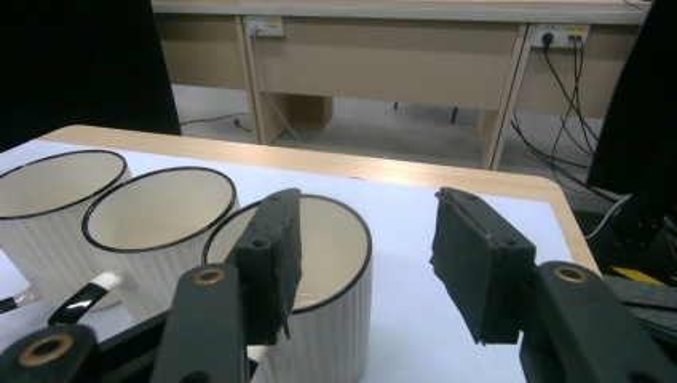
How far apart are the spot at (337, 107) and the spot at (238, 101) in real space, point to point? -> ~76.1 cm
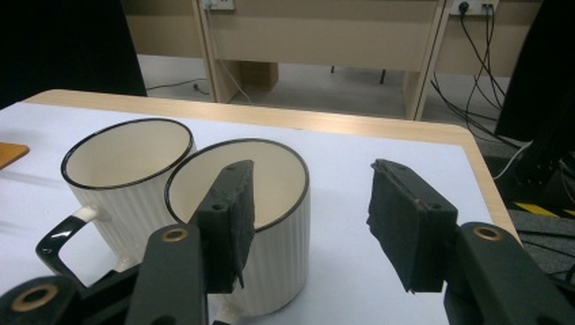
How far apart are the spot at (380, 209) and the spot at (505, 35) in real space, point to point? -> ~161.4 cm
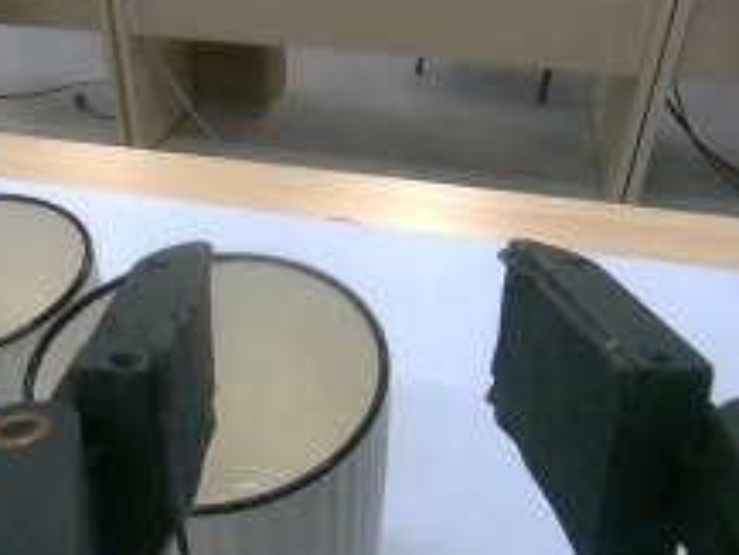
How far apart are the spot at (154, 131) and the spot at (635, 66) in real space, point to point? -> ~118.1 cm
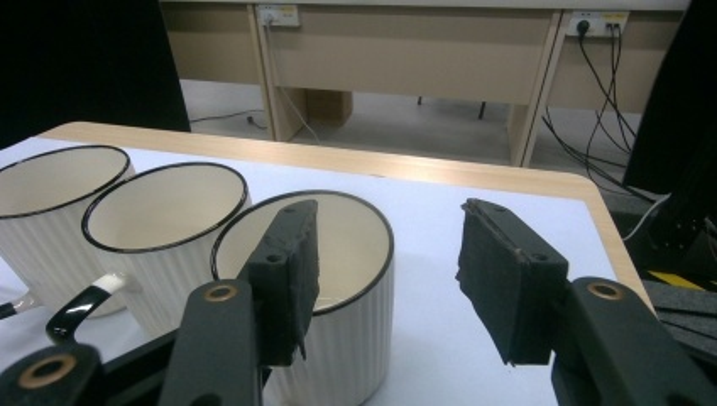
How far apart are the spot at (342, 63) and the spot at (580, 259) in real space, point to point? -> ~147.9 cm
